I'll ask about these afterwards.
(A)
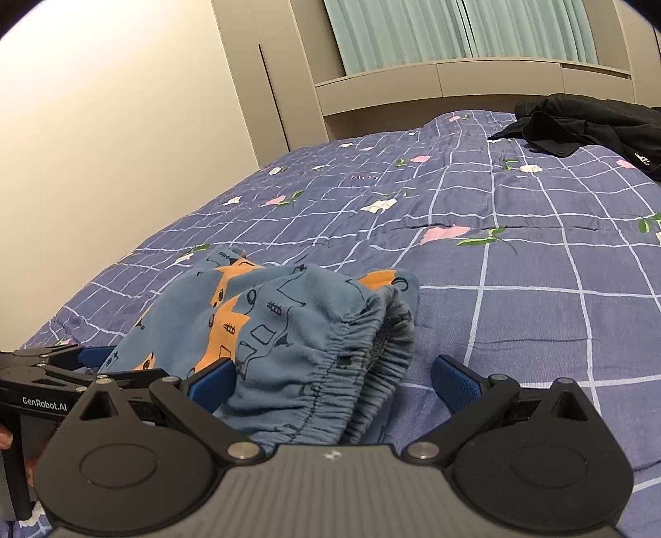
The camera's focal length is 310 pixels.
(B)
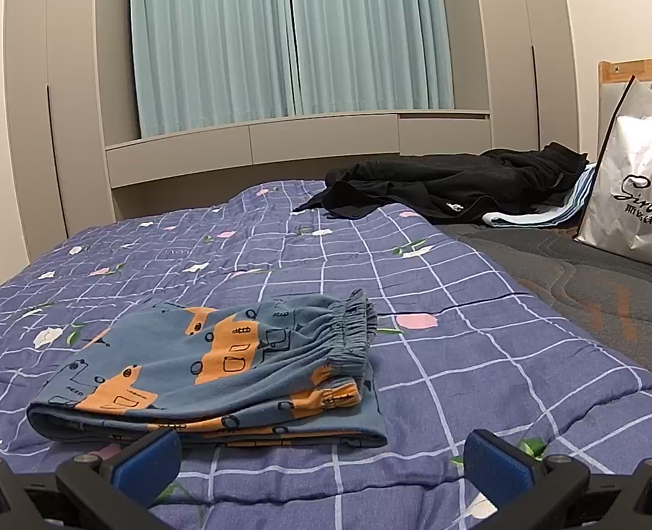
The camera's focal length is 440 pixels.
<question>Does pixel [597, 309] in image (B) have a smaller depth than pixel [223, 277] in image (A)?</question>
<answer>No.</answer>
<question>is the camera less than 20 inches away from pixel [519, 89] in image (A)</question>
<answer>No.</answer>
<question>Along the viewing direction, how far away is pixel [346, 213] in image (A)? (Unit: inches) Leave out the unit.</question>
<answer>15.5</answer>
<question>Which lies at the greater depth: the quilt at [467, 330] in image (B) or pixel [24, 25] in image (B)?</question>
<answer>pixel [24, 25] in image (B)</answer>
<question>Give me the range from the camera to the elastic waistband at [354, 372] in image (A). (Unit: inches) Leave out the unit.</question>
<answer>4.4</answer>
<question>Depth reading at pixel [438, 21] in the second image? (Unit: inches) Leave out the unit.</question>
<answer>90.5</answer>
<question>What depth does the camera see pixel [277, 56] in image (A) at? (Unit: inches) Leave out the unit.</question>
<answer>56.4</answer>
